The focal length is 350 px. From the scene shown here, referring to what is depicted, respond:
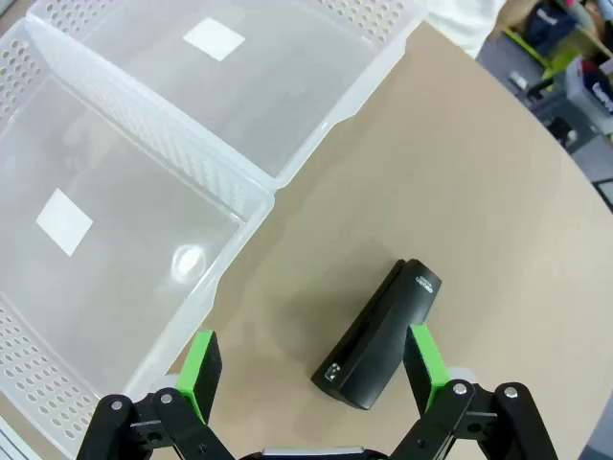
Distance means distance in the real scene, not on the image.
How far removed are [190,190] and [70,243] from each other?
4.33 inches

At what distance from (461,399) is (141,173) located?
260 mm

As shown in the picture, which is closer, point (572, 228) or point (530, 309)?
point (530, 309)

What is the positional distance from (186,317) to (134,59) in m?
0.242

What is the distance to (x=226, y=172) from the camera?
0.661 feet

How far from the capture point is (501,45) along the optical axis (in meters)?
1.456

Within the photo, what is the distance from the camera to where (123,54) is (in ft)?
0.860

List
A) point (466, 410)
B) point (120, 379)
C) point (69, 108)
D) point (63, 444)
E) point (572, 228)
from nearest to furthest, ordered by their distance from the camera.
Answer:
point (466, 410), point (63, 444), point (120, 379), point (69, 108), point (572, 228)

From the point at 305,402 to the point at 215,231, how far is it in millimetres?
148

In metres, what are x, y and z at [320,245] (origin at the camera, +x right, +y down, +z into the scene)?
(0.010, 0.007, 0.268)

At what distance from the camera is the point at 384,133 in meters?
0.291

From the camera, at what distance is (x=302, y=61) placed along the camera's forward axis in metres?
0.287

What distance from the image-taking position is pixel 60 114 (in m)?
0.246

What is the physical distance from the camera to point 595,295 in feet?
1.018

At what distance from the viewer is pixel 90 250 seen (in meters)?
0.236

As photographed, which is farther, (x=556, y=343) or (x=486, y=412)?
(x=556, y=343)

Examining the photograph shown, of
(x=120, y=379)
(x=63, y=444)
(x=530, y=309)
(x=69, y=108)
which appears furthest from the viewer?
(x=530, y=309)

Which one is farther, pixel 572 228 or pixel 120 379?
pixel 572 228

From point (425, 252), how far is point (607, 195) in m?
1.794

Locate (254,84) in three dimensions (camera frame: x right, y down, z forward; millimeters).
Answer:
(-45, -129, 276)

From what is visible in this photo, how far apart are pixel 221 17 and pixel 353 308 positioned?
292 millimetres

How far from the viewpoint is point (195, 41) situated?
275mm

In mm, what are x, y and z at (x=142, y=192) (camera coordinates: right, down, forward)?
(-129, -34, 250)
